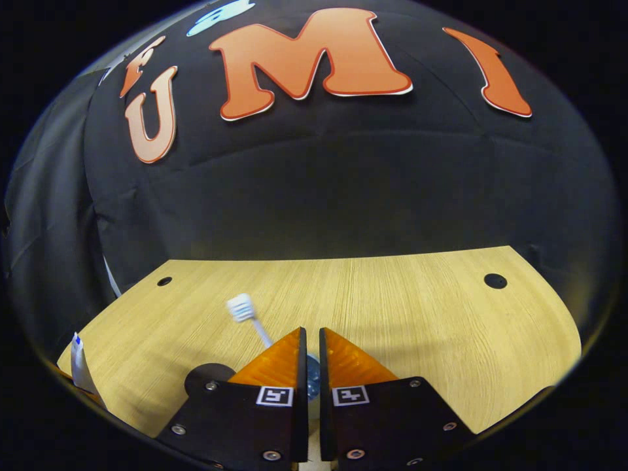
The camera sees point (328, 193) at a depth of 38.0cm.
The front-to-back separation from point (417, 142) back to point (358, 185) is 7.1cm.
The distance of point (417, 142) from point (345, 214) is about 20.4cm.
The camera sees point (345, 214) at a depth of 40.0cm.
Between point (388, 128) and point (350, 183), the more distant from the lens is point (350, 183).
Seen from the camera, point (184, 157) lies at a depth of 38.5cm.
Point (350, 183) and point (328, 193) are 4.8cm apart.
